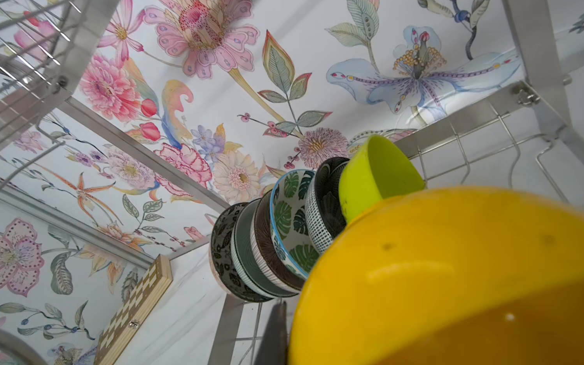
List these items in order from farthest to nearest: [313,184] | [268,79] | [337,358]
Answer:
[268,79]
[313,184]
[337,358]

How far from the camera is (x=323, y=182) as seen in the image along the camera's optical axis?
0.783 feet

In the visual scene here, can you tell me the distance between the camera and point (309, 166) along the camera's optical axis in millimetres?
491

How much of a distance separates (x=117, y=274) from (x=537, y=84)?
1.01 meters

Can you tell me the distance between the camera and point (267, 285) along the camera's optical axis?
27.4cm

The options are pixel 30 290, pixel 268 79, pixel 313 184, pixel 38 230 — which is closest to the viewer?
pixel 313 184

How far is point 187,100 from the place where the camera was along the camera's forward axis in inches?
17.04

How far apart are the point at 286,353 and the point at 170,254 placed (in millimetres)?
853

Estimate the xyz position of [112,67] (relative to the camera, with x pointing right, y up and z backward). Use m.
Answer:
(-0.285, 0.173, -0.408)

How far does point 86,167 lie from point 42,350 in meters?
0.44

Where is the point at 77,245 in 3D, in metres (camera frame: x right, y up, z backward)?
(-0.618, -0.169, -0.763)

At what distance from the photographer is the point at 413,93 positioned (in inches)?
14.60

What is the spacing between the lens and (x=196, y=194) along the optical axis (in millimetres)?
376

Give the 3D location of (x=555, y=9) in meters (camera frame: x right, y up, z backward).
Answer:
(0.289, 0.177, -0.276)

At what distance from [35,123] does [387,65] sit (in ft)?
1.33

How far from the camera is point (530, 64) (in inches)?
7.65

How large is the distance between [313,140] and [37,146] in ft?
1.97

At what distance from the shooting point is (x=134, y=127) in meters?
0.49

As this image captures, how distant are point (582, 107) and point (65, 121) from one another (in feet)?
2.50

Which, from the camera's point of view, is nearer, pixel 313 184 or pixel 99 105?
pixel 313 184

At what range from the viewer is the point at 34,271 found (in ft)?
2.23

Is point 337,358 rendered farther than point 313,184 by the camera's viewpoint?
No

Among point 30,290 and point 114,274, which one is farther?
point 114,274
